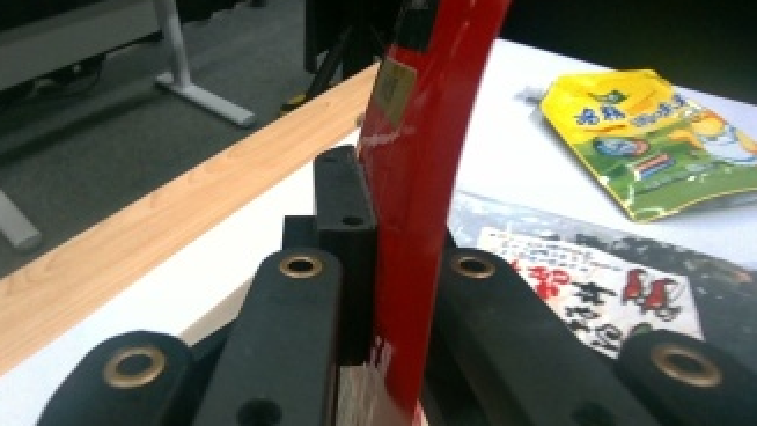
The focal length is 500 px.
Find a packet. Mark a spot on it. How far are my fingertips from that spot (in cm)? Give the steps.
Where the fingertips would meet: pixel (348, 189), depth ≈ 10.8 cm
Packet: pixel (667, 158), depth ≈ 39.4 cm
Forward = object depth − fingertip depth = 39.4 − 10.8 = 28.6 cm
Right of the fingertips ≈ 26.5 cm
Down from the fingertips ≈ -3.7 cm
Distance = √(forward² + right² + down²) = √(28.6² + 26.5² + (-3.7)²) = 39.2 cm
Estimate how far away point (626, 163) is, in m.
0.400
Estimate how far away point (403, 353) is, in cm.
7.1
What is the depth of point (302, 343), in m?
0.061
